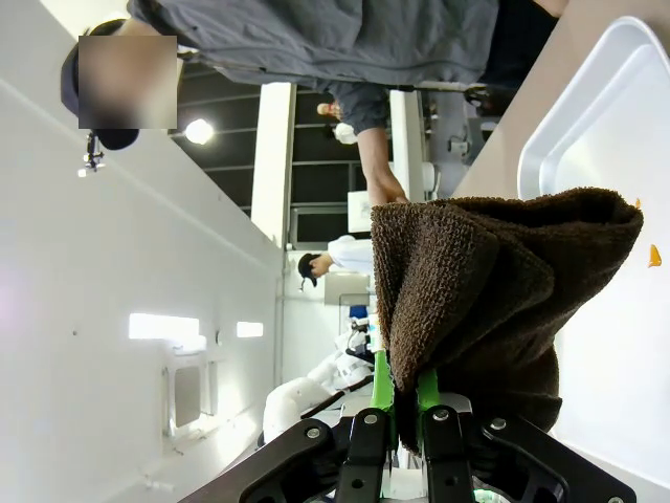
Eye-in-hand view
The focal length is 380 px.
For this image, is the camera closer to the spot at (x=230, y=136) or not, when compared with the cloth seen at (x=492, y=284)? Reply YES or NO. NO
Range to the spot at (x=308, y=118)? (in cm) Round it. Around 586 cm.
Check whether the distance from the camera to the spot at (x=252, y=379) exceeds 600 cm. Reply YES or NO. NO
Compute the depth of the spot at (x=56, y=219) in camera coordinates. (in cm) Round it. Maybe 162 cm.
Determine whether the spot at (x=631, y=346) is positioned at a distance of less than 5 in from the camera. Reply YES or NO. NO
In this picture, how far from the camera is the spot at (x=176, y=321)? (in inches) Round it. About 111 in from the camera.
